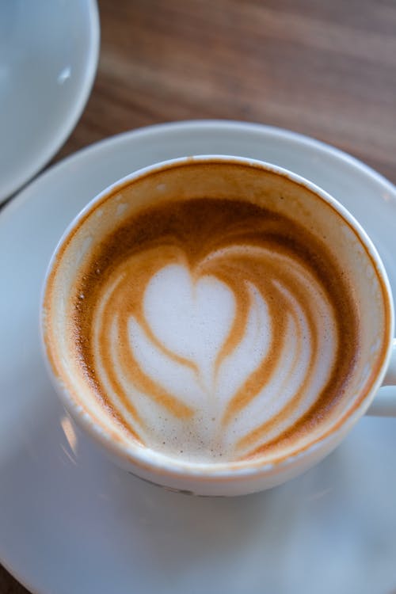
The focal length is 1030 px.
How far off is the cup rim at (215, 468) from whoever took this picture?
Looks like 25.8 cm.
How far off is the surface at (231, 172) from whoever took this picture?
Looks like 30.9 cm.
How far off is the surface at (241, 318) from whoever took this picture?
Looks like 30.5 cm.
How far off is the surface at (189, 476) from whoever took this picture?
Looks like 25.6 cm.
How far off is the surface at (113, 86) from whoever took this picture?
Looks like 38.1 cm.
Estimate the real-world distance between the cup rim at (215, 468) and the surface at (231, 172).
Estimated: 9.5 cm.
